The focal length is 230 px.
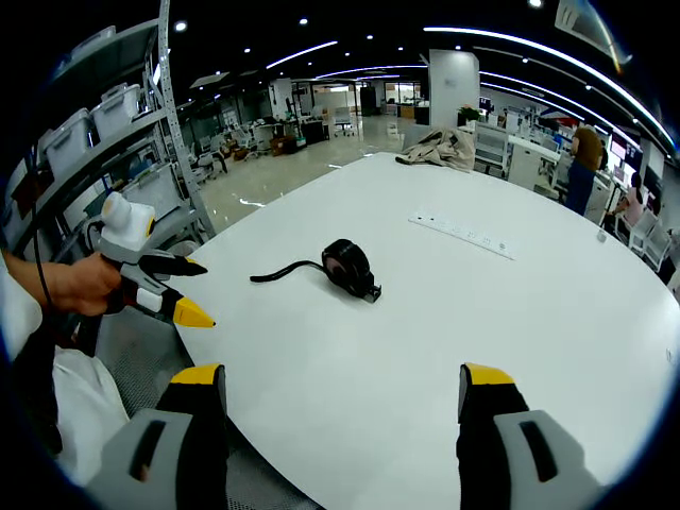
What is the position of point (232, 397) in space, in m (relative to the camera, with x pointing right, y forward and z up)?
(-0.167, 0.261, -0.202)

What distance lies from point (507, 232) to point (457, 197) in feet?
0.736

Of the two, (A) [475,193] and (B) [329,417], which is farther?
(A) [475,193]

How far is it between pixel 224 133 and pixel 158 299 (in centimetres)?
599.8

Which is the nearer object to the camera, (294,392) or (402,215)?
(294,392)

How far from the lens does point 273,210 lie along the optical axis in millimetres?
683

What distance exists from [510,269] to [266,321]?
514 millimetres

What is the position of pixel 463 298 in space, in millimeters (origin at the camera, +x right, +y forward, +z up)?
(217, 366, -65)

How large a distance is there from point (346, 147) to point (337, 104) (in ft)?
7.360

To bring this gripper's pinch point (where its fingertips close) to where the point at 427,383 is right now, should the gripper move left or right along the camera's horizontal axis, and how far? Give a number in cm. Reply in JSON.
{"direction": "right", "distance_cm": 11.1}

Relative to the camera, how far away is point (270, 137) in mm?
4591

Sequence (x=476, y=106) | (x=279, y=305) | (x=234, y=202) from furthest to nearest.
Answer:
(x=476, y=106) > (x=234, y=202) > (x=279, y=305)

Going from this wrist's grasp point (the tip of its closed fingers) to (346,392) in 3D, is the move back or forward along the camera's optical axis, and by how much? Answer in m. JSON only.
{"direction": "forward", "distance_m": 0.142}

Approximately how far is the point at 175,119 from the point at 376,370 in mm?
1130

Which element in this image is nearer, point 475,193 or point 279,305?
point 279,305

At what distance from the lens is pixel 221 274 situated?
18.67 inches

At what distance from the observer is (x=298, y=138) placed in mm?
4400

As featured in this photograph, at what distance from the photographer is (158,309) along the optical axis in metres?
0.182

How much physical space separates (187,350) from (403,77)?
23.498 feet

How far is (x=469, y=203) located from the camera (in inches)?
24.74

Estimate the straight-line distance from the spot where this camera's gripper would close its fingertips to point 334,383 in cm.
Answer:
18.7

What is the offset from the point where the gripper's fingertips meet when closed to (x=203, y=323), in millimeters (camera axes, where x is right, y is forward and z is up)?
(-162, 86, -7)

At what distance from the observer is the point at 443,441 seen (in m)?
0.195

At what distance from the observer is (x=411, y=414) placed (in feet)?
0.762

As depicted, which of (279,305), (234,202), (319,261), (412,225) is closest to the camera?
(279,305)

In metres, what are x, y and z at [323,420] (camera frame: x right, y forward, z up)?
(-0.027, 0.239, -0.205)

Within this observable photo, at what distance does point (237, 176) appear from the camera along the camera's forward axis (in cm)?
362.4
